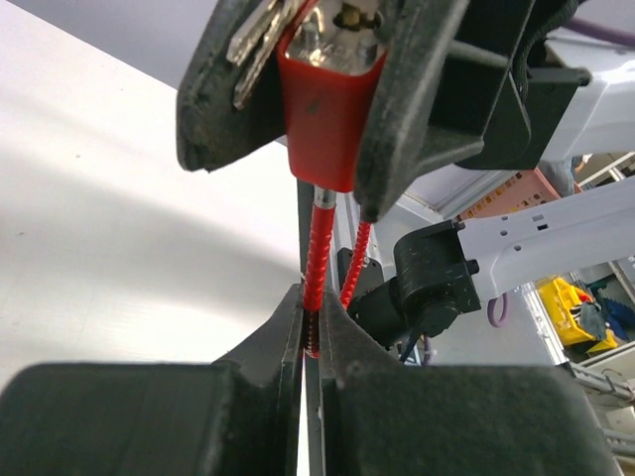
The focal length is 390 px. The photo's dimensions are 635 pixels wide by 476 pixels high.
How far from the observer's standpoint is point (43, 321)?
25.7 centimetres

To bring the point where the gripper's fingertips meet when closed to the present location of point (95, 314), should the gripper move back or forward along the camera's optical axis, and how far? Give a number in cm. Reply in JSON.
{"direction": "forward", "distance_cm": 13.0}

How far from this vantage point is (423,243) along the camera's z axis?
36.5 cm

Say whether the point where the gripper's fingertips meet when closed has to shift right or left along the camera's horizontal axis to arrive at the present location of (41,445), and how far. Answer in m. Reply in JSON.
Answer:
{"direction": "left", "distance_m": 0.018}

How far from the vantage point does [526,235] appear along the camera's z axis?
0.322m

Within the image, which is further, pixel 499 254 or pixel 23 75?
pixel 23 75

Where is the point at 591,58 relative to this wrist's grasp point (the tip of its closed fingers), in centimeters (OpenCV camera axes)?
(15.3, -12.1, 6.0)

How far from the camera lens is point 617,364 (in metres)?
2.753

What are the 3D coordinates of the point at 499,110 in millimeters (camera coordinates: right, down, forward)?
(83, -62, 177)

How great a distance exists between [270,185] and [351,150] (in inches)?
16.70

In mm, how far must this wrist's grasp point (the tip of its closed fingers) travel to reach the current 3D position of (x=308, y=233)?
357

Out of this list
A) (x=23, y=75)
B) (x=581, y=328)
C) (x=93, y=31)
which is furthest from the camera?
(x=581, y=328)

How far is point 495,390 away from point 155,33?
0.567 m

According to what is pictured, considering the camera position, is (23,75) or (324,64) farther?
(23,75)

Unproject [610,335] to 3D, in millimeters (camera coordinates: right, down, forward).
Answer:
(2216, 704, 2900)

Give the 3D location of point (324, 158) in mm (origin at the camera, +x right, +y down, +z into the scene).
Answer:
(1, -16, 74)

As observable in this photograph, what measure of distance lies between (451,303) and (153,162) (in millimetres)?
321

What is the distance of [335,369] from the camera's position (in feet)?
0.234

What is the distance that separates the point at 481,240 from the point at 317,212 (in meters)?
0.279

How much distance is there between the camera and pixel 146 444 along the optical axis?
30 millimetres

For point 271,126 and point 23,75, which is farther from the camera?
point 23,75

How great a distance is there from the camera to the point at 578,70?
0.656 feet

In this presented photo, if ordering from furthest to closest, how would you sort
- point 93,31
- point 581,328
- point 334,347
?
1. point 581,328
2. point 93,31
3. point 334,347

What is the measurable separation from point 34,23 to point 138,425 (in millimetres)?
526

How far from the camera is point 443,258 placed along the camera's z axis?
1.135ft

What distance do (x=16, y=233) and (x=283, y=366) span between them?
0.296 meters

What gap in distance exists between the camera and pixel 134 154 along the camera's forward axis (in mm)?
383
